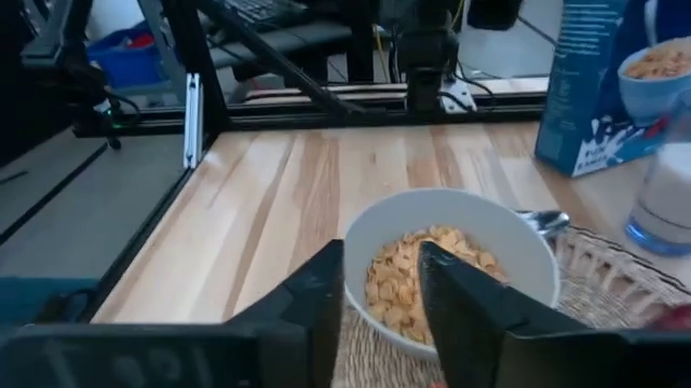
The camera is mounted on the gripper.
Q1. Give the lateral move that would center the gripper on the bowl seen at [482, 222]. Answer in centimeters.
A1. Maybe 11.8 centimeters right.

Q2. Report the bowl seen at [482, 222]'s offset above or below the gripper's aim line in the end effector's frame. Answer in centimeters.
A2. Go 8.8 centimeters down.

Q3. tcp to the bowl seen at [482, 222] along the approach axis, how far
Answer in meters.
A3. About 0.217 meters, forward only.

